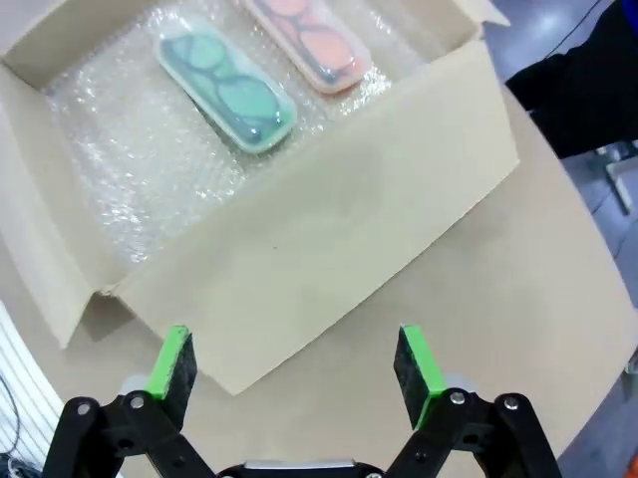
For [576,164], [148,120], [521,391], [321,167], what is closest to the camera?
[321,167]

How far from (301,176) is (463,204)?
0.148 metres

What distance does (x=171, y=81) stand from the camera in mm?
302

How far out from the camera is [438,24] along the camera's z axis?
27.7 centimetres

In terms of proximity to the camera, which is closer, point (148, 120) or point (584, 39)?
point (148, 120)

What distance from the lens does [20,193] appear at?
0.661 ft

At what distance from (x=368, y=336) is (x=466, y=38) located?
280mm

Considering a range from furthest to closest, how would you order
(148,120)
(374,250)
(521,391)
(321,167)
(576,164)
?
(576,164)
(521,391)
(148,120)
(374,250)
(321,167)

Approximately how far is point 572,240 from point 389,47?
299 mm

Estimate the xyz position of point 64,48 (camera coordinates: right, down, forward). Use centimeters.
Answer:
(-24.8, -19.3, 24.7)

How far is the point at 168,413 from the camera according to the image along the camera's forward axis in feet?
0.307

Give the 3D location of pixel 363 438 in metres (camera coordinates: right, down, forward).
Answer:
(0.041, 0.181, 0.305)

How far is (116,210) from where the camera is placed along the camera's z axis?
27.8 cm

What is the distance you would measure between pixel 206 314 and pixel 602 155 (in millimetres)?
1891

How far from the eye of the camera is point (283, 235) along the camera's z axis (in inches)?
9.21

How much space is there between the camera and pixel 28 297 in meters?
0.280

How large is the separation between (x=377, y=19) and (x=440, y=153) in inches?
6.93

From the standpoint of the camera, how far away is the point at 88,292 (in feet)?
0.632

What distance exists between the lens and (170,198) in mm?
291

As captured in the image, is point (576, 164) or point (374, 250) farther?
point (576, 164)

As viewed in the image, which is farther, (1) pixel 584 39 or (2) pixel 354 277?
(1) pixel 584 39

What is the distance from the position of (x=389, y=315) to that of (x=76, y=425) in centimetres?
27.7

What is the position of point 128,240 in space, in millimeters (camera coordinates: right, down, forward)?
(-161, -5, 274)
